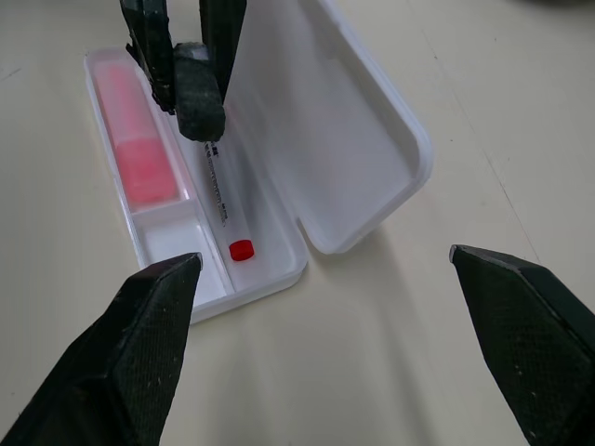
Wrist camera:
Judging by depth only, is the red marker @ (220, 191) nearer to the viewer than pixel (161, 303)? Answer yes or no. no
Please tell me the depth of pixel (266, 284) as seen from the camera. 19.8 cm
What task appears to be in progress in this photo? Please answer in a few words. Placing or removing a pen-like item.
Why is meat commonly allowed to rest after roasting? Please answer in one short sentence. Resting helps the meat retain its juices when it is carved.
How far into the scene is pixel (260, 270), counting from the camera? 20.6 cm
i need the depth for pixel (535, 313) 6.8 cm
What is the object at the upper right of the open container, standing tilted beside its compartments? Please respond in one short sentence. It is the container's open white lid.
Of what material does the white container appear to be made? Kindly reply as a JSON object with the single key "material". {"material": "plastic"}
